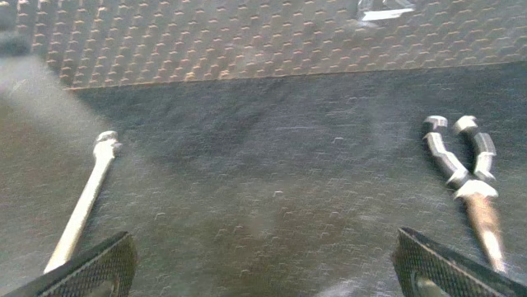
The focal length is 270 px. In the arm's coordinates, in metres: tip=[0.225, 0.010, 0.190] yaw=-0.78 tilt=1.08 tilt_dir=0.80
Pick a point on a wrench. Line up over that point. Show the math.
Wrench: at (82, 205)
Spot straight below the gripper: below the image
Gap right in the image ~ -0.219 m
Gap up in the image ~ 0.086 m
Image right, in the arm's axes = (cos(yaw), sin(yaw)) = (cos(-0.78), sin(-0.78)) = (0.711, -0.703)
Image up, in the arm's axes = (-sin(yaw), cos(yaw)) = (0.703, 0.711)
Move = gap right * image right + gap up * image up = -0.219 * (0.711, -0.703) + 0.086 * (0.703, 0.711) = (-0.095, 0.215) m
New position = tip + move = (0.225, 0.010) + (-0.095, 0.215) = (0.130, 0.225) m
Distance to move = sqrt((-0.095)**2 + 0.215**2) = 0.235 m
Lined up to begin with (within 0.02 m)? 0.235 >= 0.02, so no
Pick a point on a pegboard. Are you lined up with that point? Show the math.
Pegboard: at (246, 37)
Spot straight below the gripper: below the image
Gap right in the image ~ -0.037 m
Gap up in the image ~ 0.287 m
Image right, in the arm's axes = (cos(yaw), sin(yaw)) = (cos(-0.78), sin(-0.78)) = (0.711, -0.703)
Image up, in the arm's axes = (-sin(yaw), cos(yaw)) = (0.703, 0.711)
Move = gap right * image right + gap up * image up = -0.037 * (0.711, -0.703) + 0.287 * (0.703, 0.711) = (0.175, 0.230) m
New position = tip + move = (0.225, 0.010) + (0.175, 0.230) = (0.400, 0.240) m
Distance to move = sqrt(0.175**2 + 0.230**2) = 0.289 m
Lined up (within 0.02 m)? 0.289 >= 0.02, so no
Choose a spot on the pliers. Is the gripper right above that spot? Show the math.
Pliers: at (472, 189)
Spot straight below the gripper: below the image
Gap right in the image ~ 0.206 m
Gap up in the image ~ 0.110 m
Image right, in the arm's axes = (cos(yaw), sin(yaw)) = (cos(-0.78), sin(-0.78)) = (0.711, -0.703)
Image up, in the arm's axes = (-sin(yaw), cos(yaw)) = (0.703, 0.711)
Move = gap right * image right + gap up * image up = 0.206 * (0.711, -0.703) + 0.110 * (0.703, 0.711) = (0.224, -0.067) m
New position = tip + move = (0.225, 0.010) + (0.224, -0.067) = (0.449, -0.057) m
Distance to move = sqrt(0.224**2 + (-0.067)**2) = 0.234 m
Lined up (within 0.02 m)? 0.234 >= 0.02, so no
